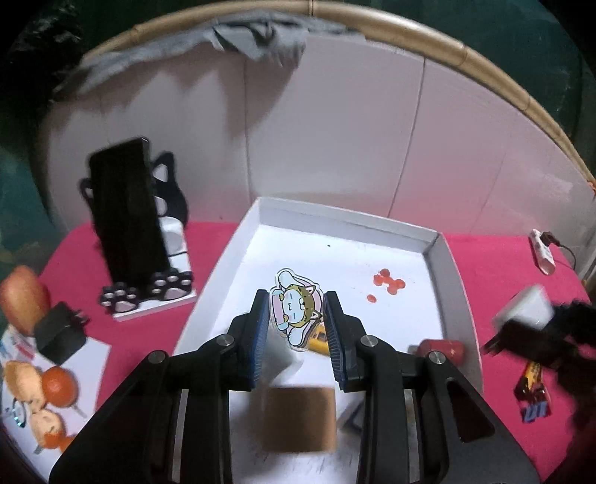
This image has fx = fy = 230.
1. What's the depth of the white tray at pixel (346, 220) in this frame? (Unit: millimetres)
282
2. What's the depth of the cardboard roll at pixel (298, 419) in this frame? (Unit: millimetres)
107
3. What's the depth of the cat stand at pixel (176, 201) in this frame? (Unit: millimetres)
233
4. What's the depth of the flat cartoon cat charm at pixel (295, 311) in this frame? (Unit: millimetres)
112
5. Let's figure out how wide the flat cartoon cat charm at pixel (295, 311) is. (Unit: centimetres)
2.8
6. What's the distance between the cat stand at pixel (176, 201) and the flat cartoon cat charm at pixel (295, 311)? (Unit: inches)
7.8
